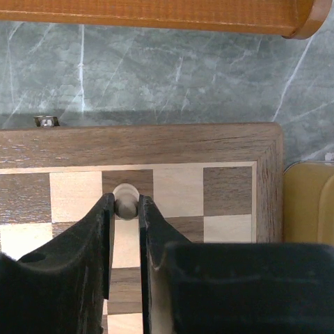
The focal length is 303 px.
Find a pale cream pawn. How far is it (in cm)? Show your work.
Location: (125, 194)
Opposite edges: (126, 183), (126, 220)
Size in pixels = 220 - 183 = 37 px
True size ≈ 2.1 cm
Distance from the camera = focal length * true size / size in pixels = 303 * 2.1 / 37 = 17.2 cm
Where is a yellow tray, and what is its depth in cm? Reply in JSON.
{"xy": [312, 209], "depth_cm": 17.5}
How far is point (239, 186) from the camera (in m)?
0.187
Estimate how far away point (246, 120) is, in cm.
21.0
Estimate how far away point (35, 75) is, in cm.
19.6
